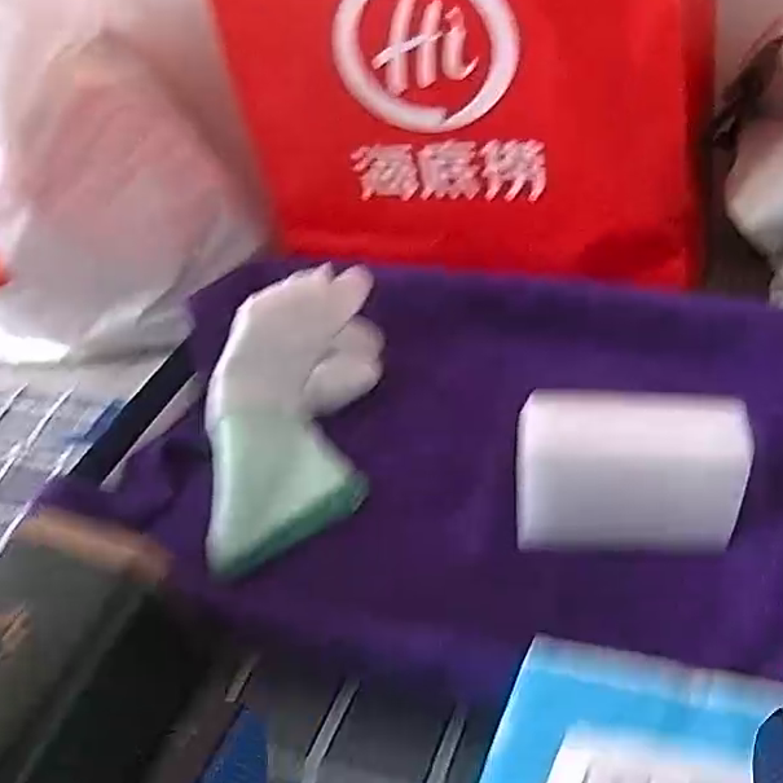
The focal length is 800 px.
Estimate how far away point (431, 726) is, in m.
0.264
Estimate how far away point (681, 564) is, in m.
0.292
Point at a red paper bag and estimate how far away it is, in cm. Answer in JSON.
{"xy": [470, 27], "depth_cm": 29.8}
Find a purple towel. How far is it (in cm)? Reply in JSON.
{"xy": [441, 489], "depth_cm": 33.2}
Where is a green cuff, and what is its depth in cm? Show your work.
Position in the image: (273, 430)
Endpoints: (214, 494), (364, 499)
Size in pixels = √((364 - 214)² + (499 - 494)²) = 150 px
Real size ≈ 6.3 cm
Distance = focal length · real size / size in pixels = 800 · 6.3 / 150 = 33.6 cm
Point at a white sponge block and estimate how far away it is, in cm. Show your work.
Position in the image: (630, 469)
Endpoints: (516, 470), (749, 476)
Size in pixels = √((749 - 516)² + (476 - 470)²) = 233 px
Real size ≈ 8.2 cm
Distance = focal length · real size / size in pixels = 800 · 8.2 / 233 = 28.2 cm
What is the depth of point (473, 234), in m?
0.378
